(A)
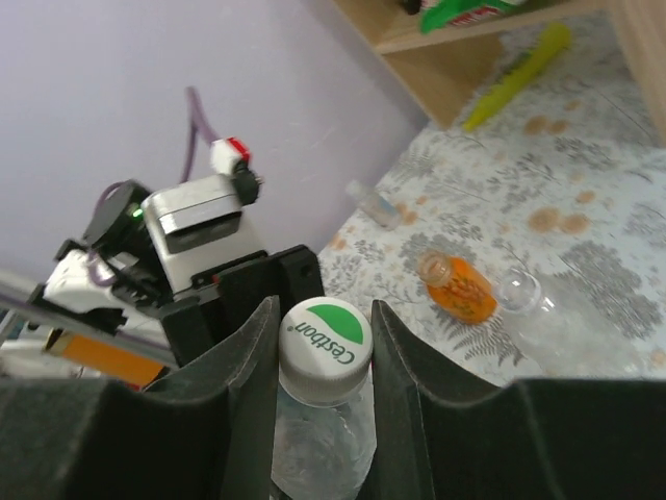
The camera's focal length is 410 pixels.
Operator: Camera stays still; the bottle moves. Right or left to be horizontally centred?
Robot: left
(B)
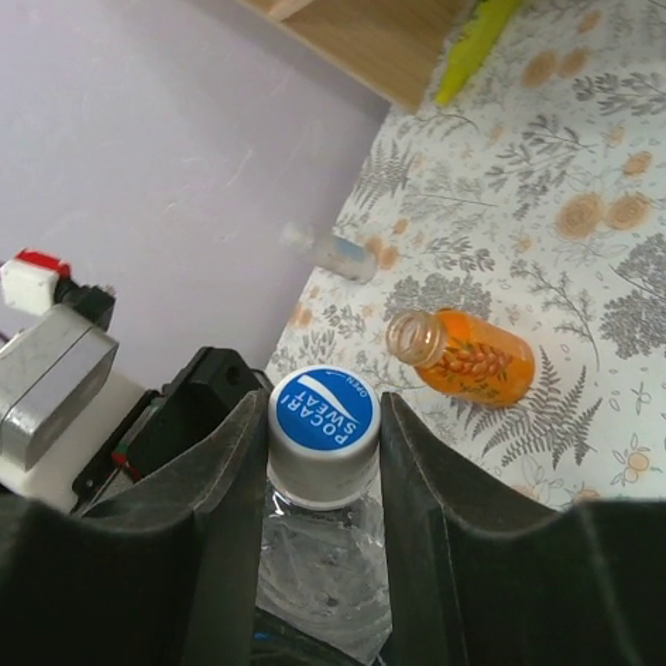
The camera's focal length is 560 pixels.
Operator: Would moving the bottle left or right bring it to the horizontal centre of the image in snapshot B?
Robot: left
